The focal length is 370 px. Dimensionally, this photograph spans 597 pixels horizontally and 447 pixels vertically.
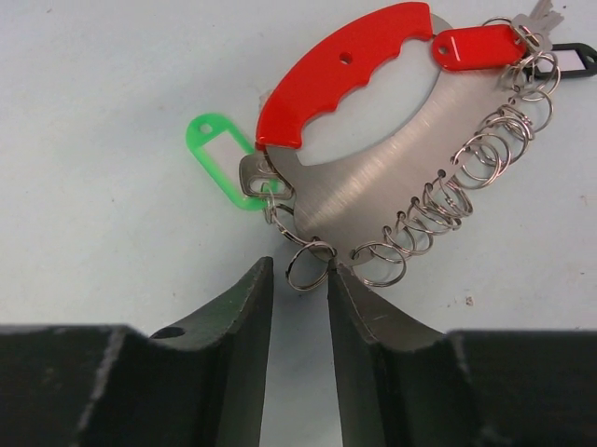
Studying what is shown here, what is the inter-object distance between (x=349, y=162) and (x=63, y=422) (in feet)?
0.497

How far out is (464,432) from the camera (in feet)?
0.101

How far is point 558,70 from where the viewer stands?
0.615 feet

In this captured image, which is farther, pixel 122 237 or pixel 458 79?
pixel 458 79

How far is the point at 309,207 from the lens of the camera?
15.8 centimetres

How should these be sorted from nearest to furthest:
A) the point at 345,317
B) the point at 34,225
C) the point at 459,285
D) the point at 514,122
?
the point at 345,317 → the point at 34,225 → the point at 459,285 → the point at 514,122

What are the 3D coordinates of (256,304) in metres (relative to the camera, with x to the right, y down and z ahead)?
(-0.012, 0.022, 0.095)

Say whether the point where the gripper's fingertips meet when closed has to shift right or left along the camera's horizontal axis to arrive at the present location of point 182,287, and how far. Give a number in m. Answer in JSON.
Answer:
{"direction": "left", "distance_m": 0.046}

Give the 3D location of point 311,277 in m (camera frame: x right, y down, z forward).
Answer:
(0.005, 0.024, 0.154)

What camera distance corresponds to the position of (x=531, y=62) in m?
0.182

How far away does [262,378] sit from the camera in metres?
0.107

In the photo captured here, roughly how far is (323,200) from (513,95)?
12.1 cm

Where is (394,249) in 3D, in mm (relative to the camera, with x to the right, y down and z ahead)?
(42, 12, 161)

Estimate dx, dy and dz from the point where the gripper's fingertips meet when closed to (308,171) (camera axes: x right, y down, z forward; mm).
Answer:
(5, -39, 11)

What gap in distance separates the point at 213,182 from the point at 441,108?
0.390ft

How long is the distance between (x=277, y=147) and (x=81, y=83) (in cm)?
8.9

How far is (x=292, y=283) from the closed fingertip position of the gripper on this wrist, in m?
0.010

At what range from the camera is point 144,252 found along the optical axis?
0.479 feet

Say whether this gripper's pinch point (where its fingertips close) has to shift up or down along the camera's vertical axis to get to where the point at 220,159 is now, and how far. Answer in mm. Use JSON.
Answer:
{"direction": "up", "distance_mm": 44}

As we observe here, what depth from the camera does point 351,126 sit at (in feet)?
0.563

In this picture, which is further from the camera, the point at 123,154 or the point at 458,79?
the point at 458,79

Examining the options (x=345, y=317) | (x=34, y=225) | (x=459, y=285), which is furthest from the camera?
(x=459, y=285)

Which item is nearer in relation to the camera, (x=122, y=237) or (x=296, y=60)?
(x=122, y=237)

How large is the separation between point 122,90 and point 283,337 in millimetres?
126

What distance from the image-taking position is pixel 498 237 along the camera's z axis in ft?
0.569

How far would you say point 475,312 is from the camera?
6.47 inches

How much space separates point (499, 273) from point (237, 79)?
0.153 m
